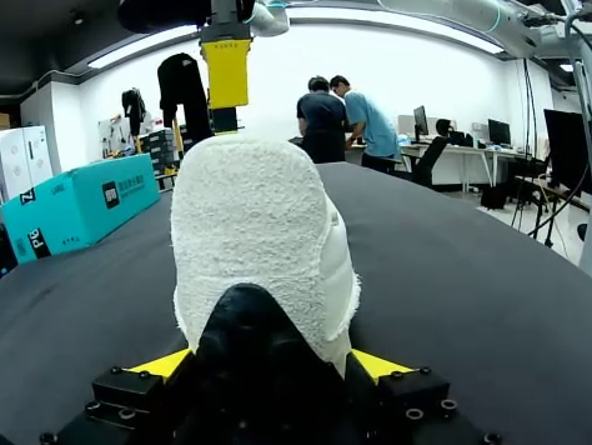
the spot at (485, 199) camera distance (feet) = 9
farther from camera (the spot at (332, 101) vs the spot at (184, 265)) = spot at (332, 101)
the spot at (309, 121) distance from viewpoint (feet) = 7
